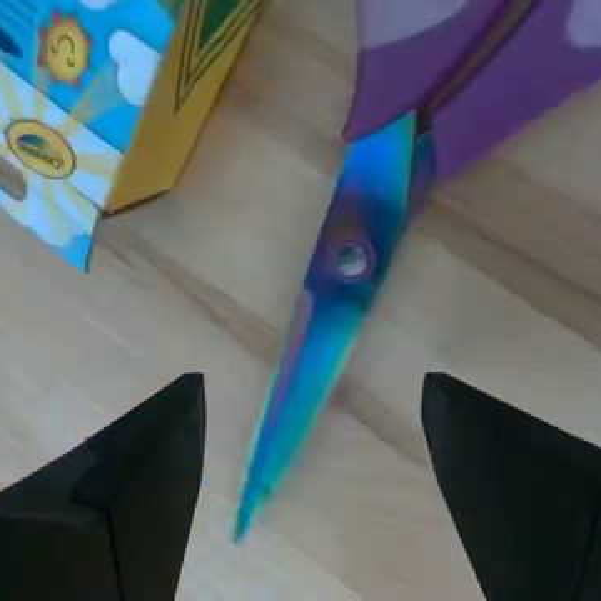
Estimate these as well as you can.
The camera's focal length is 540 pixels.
**Question:** Would you say the scissors is less than 100 millimetres from the gripper's fingertips?
**Answer:** yes

